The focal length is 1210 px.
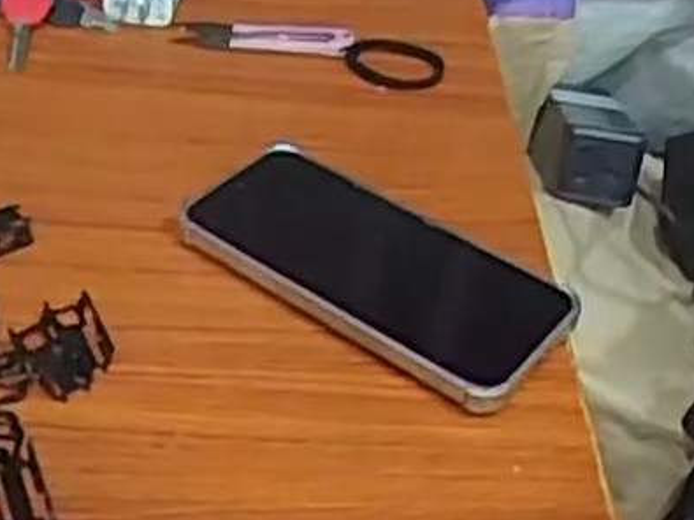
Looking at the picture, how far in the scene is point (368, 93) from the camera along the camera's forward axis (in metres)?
0.654

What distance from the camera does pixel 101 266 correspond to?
1.736 ft

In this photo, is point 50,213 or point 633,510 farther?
point 633,510

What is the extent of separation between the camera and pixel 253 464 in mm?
456

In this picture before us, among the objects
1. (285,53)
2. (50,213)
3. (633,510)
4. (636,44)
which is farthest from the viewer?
(636,44)

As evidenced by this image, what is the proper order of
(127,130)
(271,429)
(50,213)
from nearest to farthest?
1. (271,429)
2. (50,213)
3. (127,130)

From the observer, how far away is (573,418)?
1.605 ft

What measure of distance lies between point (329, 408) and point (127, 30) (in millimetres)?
289

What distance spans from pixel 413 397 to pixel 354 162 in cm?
15.3

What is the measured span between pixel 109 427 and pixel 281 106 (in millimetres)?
238

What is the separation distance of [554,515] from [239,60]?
31.9cm

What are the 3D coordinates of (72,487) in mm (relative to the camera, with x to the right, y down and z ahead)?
(-99, 82, 437)

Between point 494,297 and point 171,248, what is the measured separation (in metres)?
0.143

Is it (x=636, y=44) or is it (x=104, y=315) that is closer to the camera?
(x=104, y=315)

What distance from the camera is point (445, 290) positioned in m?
0.514

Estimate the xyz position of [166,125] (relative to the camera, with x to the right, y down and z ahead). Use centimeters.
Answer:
(-9.2, -6.8, 61.0)

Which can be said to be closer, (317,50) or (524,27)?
(317,50)

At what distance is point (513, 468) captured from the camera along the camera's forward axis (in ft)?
1.531

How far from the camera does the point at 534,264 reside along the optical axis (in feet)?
1.802

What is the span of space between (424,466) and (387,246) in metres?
0.111

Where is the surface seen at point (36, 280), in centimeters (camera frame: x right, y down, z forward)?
(-13.3, 0.9, 51.3)

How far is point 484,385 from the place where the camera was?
474 millimetres

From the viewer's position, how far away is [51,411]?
1.514 feet
